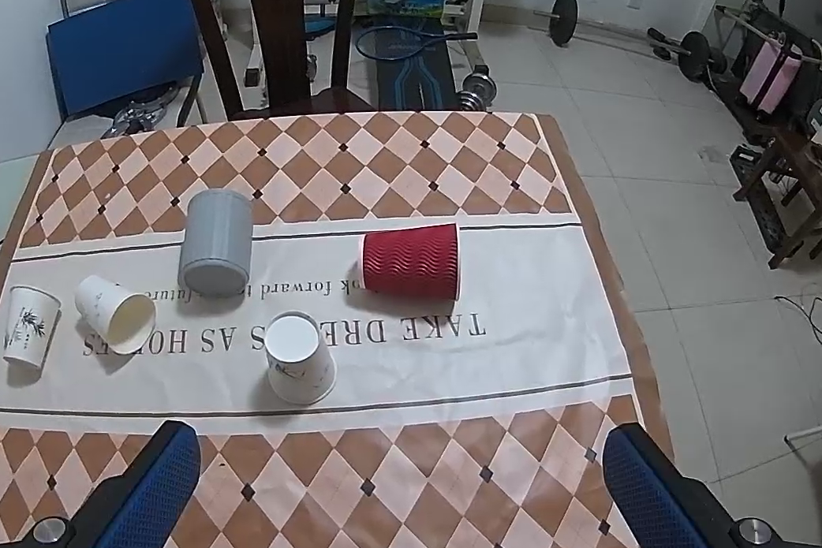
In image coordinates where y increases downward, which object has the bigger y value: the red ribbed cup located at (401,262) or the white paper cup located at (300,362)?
the white paper cup
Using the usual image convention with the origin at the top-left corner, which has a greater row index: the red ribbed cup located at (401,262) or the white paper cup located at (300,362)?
the white paper cup
